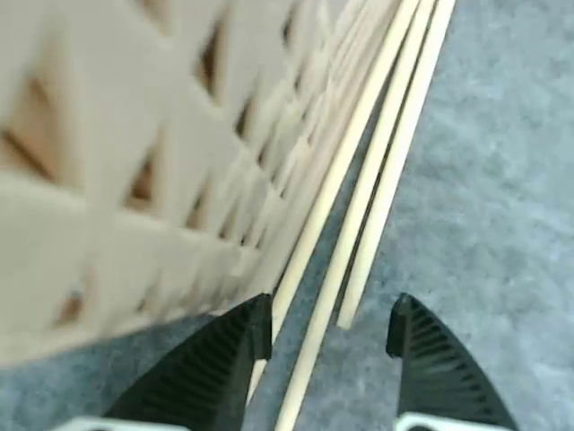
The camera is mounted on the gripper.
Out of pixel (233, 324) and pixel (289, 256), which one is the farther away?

pixel (289, 256)

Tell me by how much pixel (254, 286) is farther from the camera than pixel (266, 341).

2.9 cm

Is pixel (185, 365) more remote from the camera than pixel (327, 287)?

no

